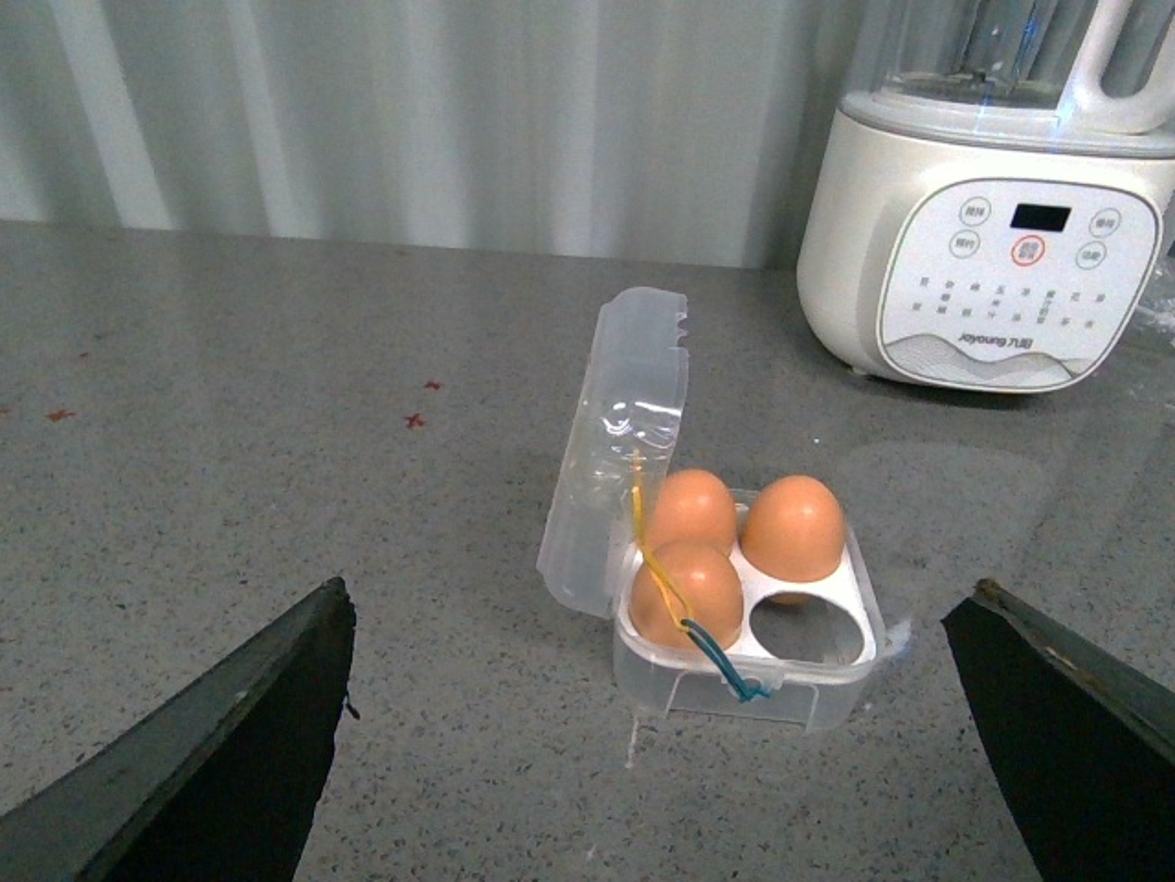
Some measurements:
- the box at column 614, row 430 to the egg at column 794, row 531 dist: 110 millimeters
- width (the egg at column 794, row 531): 40 millimeters
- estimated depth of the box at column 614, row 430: 222 millimeters
